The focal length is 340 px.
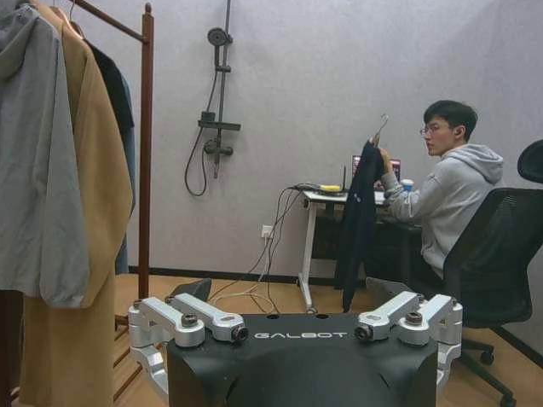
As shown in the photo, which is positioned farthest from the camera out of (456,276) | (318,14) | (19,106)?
(318,14)

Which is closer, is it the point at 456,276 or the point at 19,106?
the point at 19,106

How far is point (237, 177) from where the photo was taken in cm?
235.2

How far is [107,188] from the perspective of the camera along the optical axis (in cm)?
82.9

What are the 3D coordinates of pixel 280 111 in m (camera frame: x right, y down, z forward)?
(0.064, -0.626, 2.294)

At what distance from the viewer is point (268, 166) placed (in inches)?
92.64

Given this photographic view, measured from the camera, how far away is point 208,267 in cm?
245.3

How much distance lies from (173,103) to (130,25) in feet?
1.771

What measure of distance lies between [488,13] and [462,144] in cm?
138.1

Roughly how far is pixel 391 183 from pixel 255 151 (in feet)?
3.469

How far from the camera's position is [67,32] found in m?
0.759

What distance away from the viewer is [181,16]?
84.93 inches

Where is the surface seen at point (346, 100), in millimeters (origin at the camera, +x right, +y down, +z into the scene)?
(513, -706, 2305)

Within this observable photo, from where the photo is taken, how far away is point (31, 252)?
76.0 centimetres

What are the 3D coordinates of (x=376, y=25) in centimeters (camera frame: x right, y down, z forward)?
(69.6, -118.4, 223.1)

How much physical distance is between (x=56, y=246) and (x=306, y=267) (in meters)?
1.711

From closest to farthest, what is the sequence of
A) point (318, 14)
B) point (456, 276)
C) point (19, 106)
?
point (19, 106) → point (456, 276) → point (318, 14)

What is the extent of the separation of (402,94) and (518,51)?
682 millimetres

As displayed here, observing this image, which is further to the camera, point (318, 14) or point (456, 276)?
point (318, 14)

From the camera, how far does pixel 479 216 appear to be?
1.221m

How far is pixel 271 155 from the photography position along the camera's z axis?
2342 mm

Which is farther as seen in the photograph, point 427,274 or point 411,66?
point 411,66

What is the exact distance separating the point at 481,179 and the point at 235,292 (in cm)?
158.8
